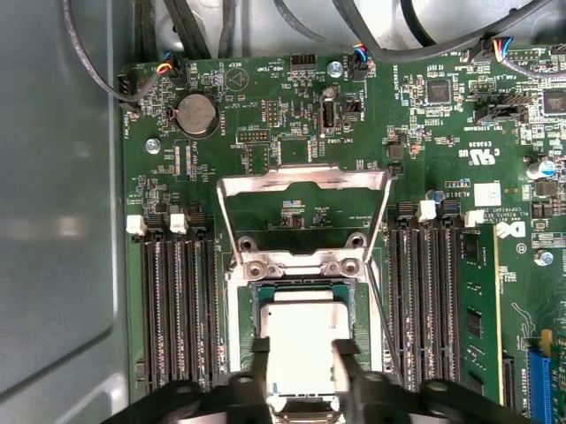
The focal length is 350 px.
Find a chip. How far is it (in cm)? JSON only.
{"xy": [437, 88], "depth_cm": 17.5}
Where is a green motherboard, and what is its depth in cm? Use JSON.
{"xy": [464, 134], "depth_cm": 17.5}
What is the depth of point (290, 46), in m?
0.193
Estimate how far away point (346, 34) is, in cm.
19.1
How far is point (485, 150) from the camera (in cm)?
17.5
